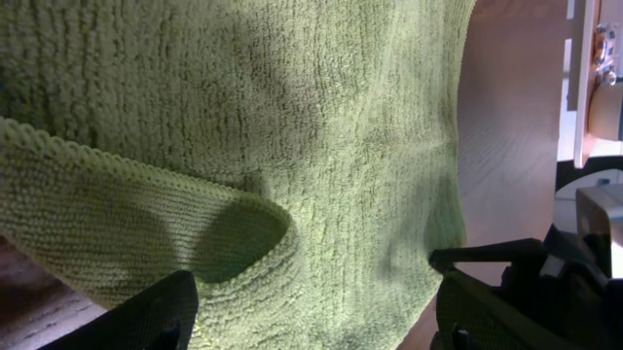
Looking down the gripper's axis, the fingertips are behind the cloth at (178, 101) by 0.04 meters.
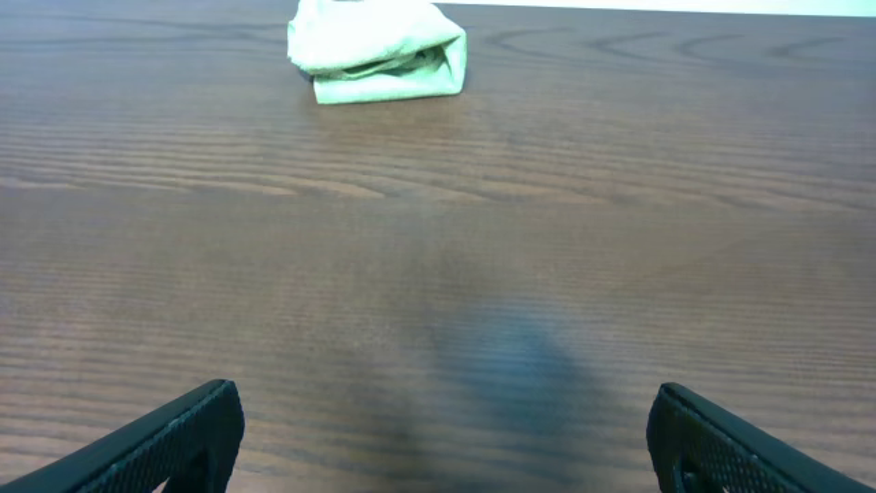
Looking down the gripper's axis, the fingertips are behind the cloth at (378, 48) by 0.32 meters.
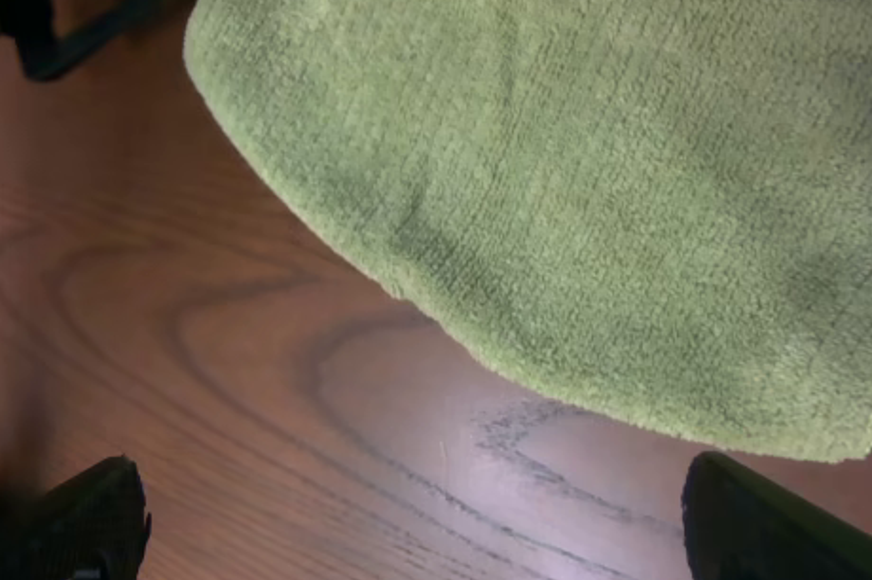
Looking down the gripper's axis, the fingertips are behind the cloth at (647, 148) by 0.12 meters.
